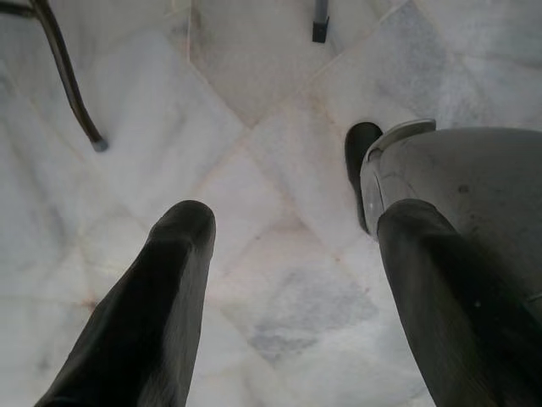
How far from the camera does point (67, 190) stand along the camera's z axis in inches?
26.00

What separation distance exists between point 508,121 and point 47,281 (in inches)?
35.60

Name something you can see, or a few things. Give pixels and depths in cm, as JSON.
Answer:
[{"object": "marble floor", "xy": [253, 111], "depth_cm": 57.5}]

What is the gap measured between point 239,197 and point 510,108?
452 millimetres

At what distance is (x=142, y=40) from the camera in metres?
0.58

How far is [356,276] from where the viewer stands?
23.56 inches

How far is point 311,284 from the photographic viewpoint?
0.61 m

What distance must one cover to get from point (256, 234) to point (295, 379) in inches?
11.56

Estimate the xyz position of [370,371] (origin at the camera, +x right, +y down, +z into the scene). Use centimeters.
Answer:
(18.1, 30.5, 62.6)

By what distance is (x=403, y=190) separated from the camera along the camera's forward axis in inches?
6.85

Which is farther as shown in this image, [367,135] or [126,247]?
[126,247]

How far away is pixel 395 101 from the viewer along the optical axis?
0.54 metres

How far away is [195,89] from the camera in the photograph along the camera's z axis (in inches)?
22.98

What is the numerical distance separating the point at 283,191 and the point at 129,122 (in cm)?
30.5

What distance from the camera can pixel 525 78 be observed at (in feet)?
1.66

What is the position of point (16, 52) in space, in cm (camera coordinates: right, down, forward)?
(-46.4, -27.8, 61.3)

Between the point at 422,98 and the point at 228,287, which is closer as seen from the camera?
the point at 422,98
